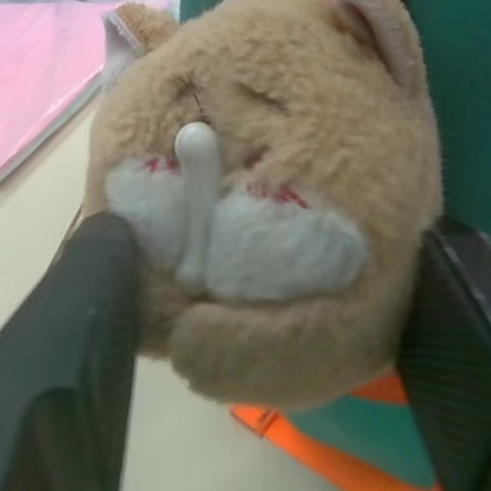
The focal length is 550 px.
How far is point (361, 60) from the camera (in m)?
0.08
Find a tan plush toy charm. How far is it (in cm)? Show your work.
Location: (266, 141)
Endpoints: (128, 219), (440, 171)
Apparent size = √((440 − 128)² + (219 − 171)²) = 316 px
Real size ≈ 4.9 cm
Depth = focal length × real size ÷ apparent size = 550 × 4.9 ÷ 316 = 8.5 cm
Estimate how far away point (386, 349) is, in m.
0.08
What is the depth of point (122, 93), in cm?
9.9
